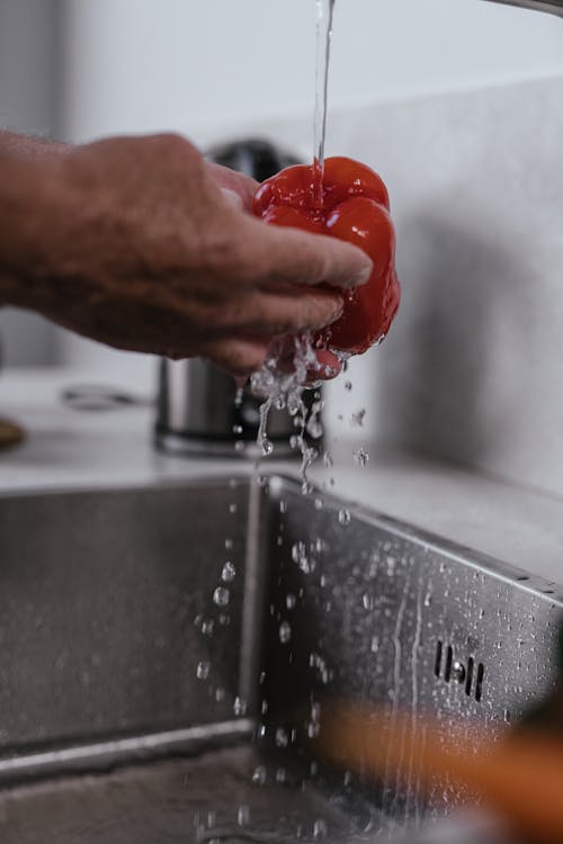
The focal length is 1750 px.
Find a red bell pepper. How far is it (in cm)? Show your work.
Location: (347, 223)
Opposite edges: (311, 167), (381, 338)
Size in pixels = √((381 - 311)² + (338 - 167)²) = 185 px
True size ≈ 8.5 cm
Depth = focal length · true size / size in pixels = 1750 · 8.5 / 185 = 80.4 cm
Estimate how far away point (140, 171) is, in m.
0.66
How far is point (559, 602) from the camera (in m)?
0.81
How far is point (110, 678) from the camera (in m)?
1.04
